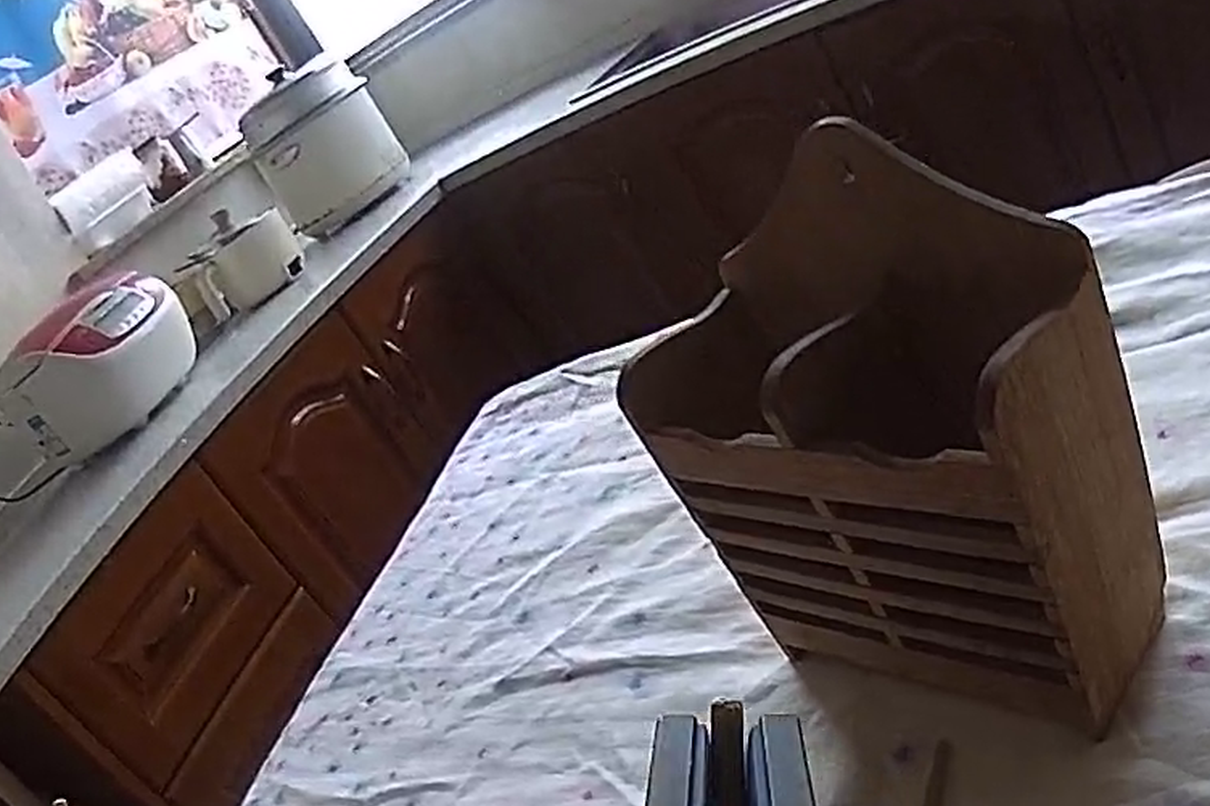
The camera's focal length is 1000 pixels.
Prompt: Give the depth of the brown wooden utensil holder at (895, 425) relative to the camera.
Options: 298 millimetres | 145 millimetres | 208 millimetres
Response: 298 millimetres

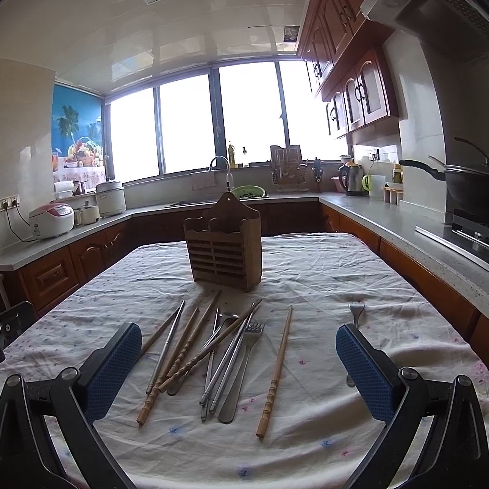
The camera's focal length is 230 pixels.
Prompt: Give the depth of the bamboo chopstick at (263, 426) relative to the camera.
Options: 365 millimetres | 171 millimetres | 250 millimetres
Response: 171 millimetres

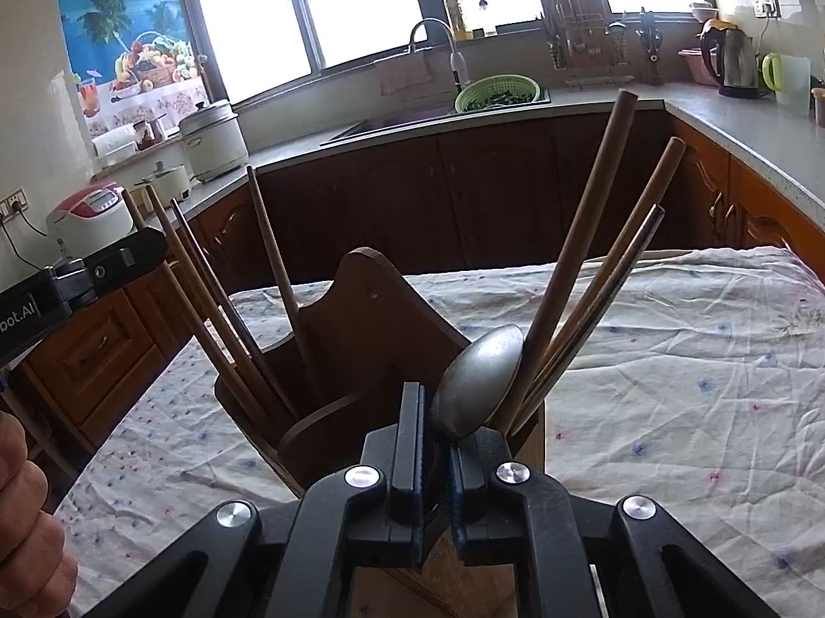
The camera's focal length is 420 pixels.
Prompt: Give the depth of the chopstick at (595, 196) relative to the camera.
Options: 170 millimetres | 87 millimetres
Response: 87 millimetres

